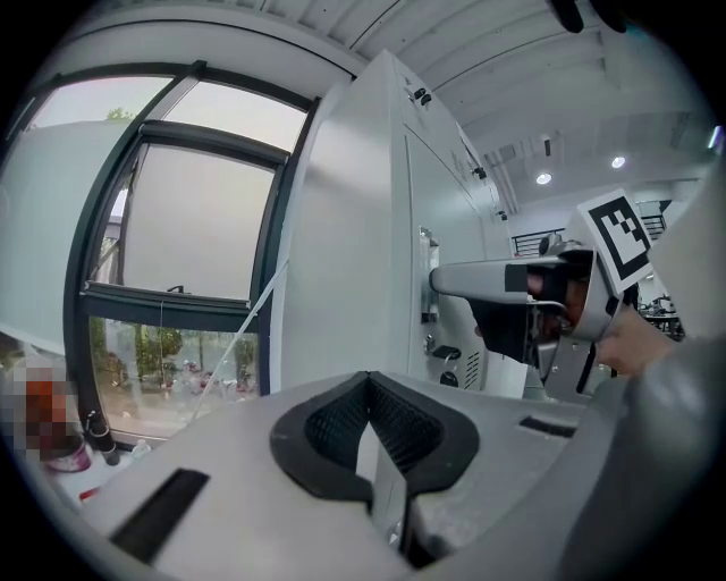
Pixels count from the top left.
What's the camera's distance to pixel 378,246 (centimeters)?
16.2 cm

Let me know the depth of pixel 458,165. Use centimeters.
32.7 cm

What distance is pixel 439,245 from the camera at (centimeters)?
20.5 cm

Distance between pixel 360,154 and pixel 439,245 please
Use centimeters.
17.5 cm

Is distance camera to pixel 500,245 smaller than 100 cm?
yes

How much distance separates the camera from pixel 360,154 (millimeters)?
214 mm

